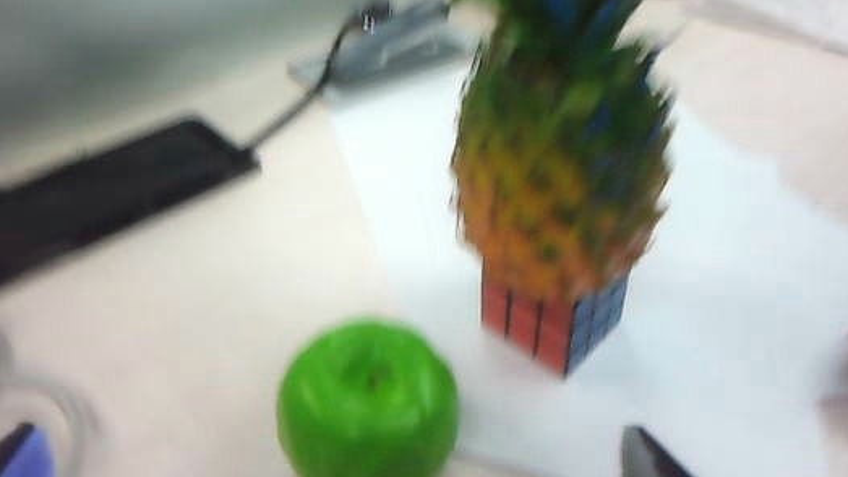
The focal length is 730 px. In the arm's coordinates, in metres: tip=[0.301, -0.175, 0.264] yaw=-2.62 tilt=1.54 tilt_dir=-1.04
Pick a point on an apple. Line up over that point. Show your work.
Apple: pixel (367, 408)
Going straight down, the gripper lands: below the picture
Error right in the picture ≈ -0.021 m
Error up in the picture ≈ 0.139 m
Picture right, in the arm's axes = (cos(yaw), sin(yaw)) = (cos(-2.62), sin(-2.62)) = (-0.867, -0.498)
Picture up, in the arm's axes = (-sin(yaw), cos(yaw)) = (0.498, -0.867)
Move = error right * picture right + error up * picture up = -0.021 * (-0.867, -0.498) + 0.139 * (0.498, -0.867) = (0.087, -0.110) m
New position = tip + move = (0.301, -0.175) + (0.087, -0.110) = (0.388, -0.285) m
Length of the move = sqrt(0.087^2 + (-0.110)^2) = 0.140 m
Lined up already (within 0.02 m)? 0.140 >= 0.02, so no
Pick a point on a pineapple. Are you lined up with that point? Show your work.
Pineapple: pixel (558, 156)
Going straight down, the gripper lands: below the picture
Error right in the picture ≈ 0.064 m
Error up in the picture ≈ 0.193 m
Picture right, in the arm's axes = (cos(yaw), sin(yaw)) = (cos(-2.62), sin(-2.62)) = (-0.867, -0.498)
Picture up, in the arm's axes = (-sin(yaw), cos(yaw)) = (0.498, -0.867)
Move = error right * picture right + error up * picture up = 0.064 * (-0.867, -0.498) + 0.193 * (0.498, -0.867) = (0.041, -0.199) m
New position = tip + move = (0.301, -0.175) + (0.041, -0.199) = (0.342, -0.374) m
Length of the move = sqrt(0.041^2 + (-0.199)^2) = 0.203 m
Lined up (within 0.02 m)? 0.203 >= 0.02, so no
